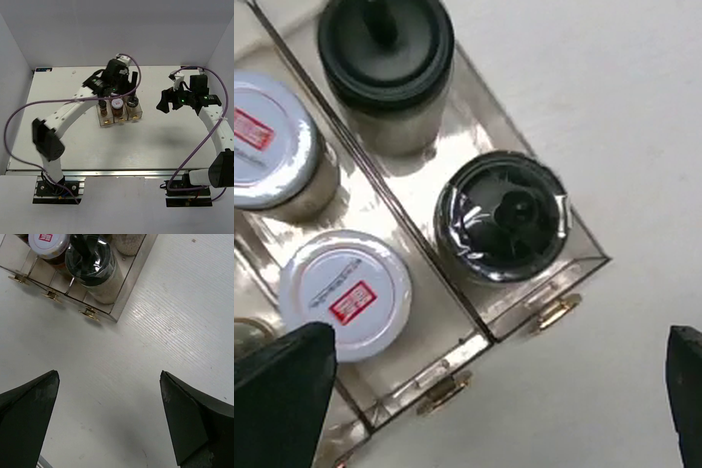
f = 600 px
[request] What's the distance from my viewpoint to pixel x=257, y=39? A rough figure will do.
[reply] 378 millimeters.
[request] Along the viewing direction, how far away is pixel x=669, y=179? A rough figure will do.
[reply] 398 millimeters.
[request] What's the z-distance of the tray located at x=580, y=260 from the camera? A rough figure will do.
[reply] 390 millimeters.
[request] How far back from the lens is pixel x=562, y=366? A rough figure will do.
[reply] 385 millimeters.
